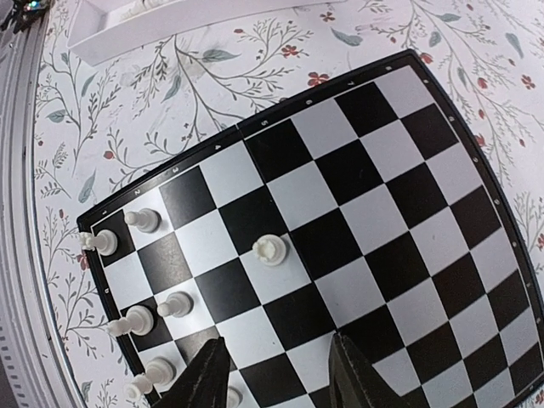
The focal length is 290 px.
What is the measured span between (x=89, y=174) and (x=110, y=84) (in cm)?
8.6

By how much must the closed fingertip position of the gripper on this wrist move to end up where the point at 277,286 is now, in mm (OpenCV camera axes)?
(1, -4, 67)

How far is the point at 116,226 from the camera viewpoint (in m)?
0.180

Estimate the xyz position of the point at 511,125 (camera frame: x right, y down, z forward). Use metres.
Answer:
(0.192, -0.062, 0.173)

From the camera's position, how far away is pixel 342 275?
0.157m

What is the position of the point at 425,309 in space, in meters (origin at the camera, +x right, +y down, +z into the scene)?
(0.090, 0.064, 0.148)

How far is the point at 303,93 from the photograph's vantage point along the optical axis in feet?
0.591

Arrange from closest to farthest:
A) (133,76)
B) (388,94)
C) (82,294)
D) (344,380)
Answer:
(344,380), (388,94), (82,294), (133,76)

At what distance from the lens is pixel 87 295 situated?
0.192m

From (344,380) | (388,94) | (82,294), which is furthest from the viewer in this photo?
(82,294)

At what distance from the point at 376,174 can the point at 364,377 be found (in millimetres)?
124

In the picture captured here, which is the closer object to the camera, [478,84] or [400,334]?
[400,334]

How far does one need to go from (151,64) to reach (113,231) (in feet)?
0.480

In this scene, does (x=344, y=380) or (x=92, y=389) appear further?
(x=92, y=389)

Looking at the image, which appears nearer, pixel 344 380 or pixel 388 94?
pixel 344 380

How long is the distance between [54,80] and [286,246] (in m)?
0.304

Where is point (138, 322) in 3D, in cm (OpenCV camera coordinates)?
(-8.3, 7.4, 15.6)

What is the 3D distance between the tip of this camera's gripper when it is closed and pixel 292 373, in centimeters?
7.6

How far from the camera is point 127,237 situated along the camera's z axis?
0.581 feet

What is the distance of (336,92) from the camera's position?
17.6cm

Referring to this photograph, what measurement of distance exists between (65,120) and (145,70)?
0.098 m

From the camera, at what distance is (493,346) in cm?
13.6

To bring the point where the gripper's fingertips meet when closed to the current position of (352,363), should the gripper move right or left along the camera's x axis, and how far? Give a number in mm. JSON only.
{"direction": "right", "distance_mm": 21}

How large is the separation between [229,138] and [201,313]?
11.0 centimetres

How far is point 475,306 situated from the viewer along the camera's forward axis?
0.143 m

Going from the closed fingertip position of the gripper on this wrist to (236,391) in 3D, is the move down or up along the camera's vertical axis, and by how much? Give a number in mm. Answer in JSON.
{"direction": "down", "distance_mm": 65}

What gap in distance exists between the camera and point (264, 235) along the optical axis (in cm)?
16.7
